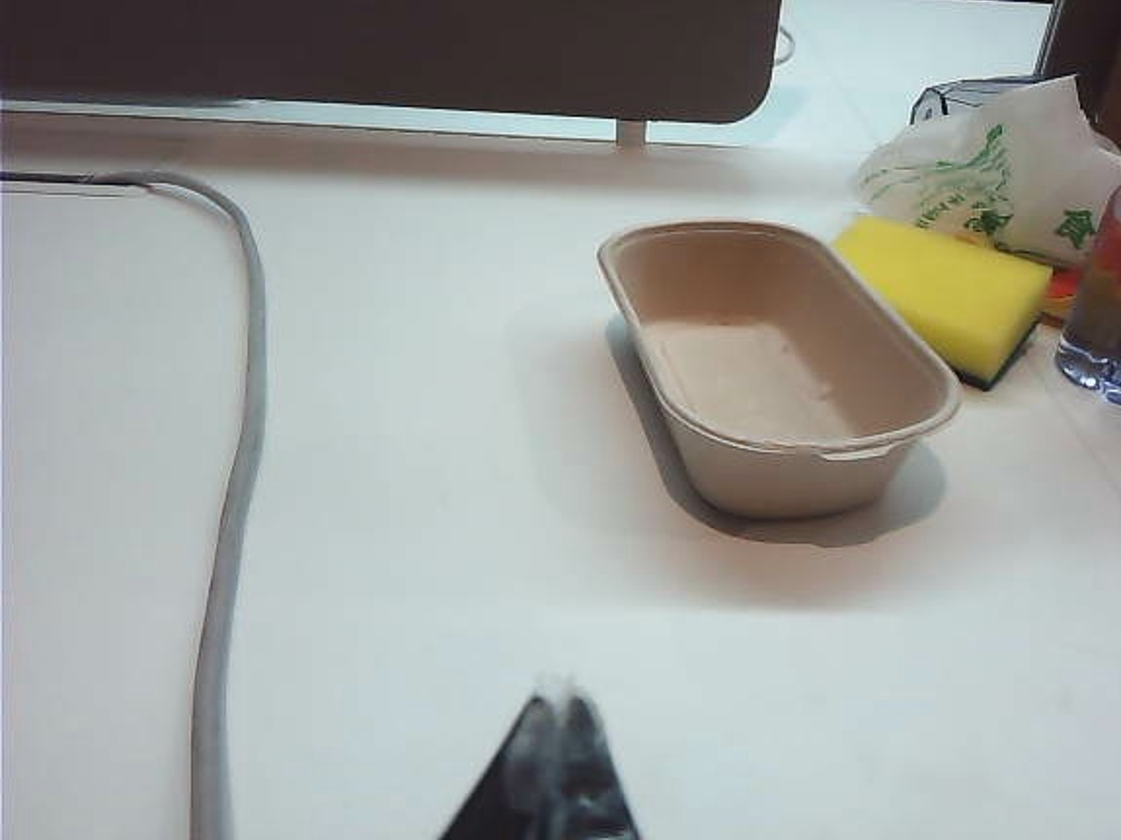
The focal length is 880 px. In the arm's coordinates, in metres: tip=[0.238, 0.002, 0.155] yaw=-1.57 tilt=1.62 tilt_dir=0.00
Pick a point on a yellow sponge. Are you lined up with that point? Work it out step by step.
Yellow sponge: pixel (946, 295)
Where the gripper would land if lowered vertically: below the image
Gap right in the image ≈ 0.145 m
Gap up in the image ≈ 0.311 m
Image right, in the arm's axes = (cos(yaw), sin(yaw)) = (cos(-1.57), sin(-1.57)) = (0.001, -1.000)
Image up, in the arm's axes = (-sin(yaw), cos(yaw)) = (1.000, 0.001)
Move = gap right × image right + gap up × image up = 0.145 × (0.001, -1.000) + 0.311 × (1.000, 0.001) = (0.311, -0.145) m
New position = tip + move = (0.238, 0.002) + (0.311, -0.145) = (0.549, -0.143) m
Distance to move = √(0.311² + (-0.145)²) = 0.343 m
Lined up (within 0.02 m)? 0.343 ≥ 0.02, so no
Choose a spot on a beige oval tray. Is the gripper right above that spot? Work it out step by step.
Beige oval tray: pixel (780, 363)
Where the gripper would land if lowered vertically: below the image
Gap right in the image ≈ 0.070 m
Gap up in the image ≈ 0.298 m
Image right, in the arm's axes = (cos(yaw), sin(yaw)) = (cos(-1.57), sin(-1.57)) = (0.001, -1.000)
Image up, in the arm's axes = (-sin(yaw), cos(yaw)) = (1.000, 0.001)
Move = gap right × image right + gap up × image up = 0.070 × (0.001, -1.000) + 0.298 × (1.000, 0.001) = (0.298, -0.070) m
New position = tip + move = (0.238, 0.002) + (0.298, -0.070) = (0.536, -0.068) m
Distance to move = √(0.298² + (-0.070)²) = 0.306 m
Lined up (within 0.02 m)? 0.306 ≥ 0.02, so no
